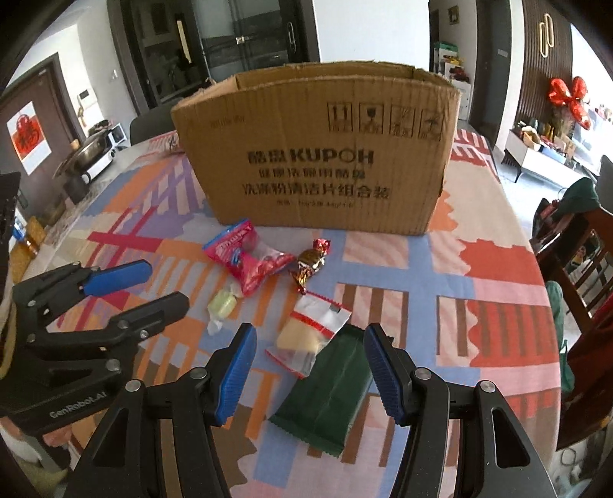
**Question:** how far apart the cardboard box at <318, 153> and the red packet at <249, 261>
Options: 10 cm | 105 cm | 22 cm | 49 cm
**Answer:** 10 cm

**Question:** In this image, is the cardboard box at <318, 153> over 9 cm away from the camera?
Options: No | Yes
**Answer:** Yes

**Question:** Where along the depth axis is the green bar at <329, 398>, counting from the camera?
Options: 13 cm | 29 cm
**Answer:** 13 cm

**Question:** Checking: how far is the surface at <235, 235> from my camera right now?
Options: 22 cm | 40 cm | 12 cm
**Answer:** 22 cm

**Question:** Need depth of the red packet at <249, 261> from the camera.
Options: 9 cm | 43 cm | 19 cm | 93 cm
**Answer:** 19 cm

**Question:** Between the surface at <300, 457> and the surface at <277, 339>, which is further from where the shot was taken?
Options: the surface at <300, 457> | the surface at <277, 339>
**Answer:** the surface at <277, 339>

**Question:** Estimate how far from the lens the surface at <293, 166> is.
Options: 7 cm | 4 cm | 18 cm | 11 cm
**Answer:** 18 cm

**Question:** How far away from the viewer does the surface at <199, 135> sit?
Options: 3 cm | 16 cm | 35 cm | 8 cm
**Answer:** 16 cm

